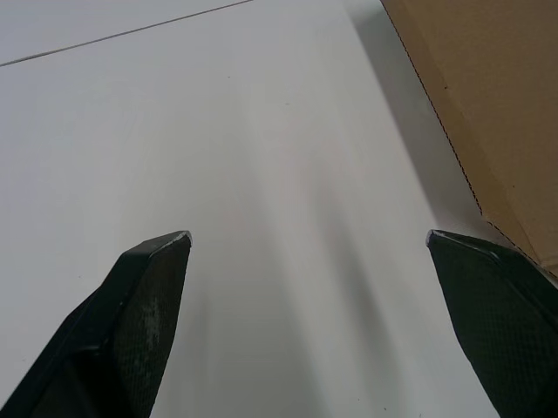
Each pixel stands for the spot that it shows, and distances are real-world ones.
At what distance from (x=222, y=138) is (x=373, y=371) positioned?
6.12 inches

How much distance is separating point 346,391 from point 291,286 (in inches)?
2.07

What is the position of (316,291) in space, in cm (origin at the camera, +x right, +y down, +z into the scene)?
(1.6, 3.9, 17.1)

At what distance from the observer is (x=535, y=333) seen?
6.0 cm

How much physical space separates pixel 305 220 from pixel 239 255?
4.0 centimetres

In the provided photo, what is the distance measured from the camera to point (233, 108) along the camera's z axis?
0.229 meters

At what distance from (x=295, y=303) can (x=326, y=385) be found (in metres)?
0.038

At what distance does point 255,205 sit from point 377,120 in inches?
3.66

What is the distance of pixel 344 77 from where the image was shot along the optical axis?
23.2 cm

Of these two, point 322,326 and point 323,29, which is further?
point 323,29

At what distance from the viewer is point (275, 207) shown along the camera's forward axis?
193 millimetres

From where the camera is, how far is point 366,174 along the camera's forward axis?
0.198m

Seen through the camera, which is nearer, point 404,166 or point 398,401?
point 398,401

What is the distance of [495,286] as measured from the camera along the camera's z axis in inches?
2.78

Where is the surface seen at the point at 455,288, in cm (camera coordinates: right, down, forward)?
(4.4, 1.9, 8.7)

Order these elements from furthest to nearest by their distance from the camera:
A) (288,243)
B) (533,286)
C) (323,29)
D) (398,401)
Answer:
(323,29), (288,243), (398,401), (533,286)

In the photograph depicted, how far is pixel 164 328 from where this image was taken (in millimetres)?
78

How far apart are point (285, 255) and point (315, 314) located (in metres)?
0.033

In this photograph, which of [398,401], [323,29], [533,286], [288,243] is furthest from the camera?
[323,29]

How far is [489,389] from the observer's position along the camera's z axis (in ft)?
0.242

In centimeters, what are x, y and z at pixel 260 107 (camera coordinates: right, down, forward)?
(-1.5, -6.9, 22.7)

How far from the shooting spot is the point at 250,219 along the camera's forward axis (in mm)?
191
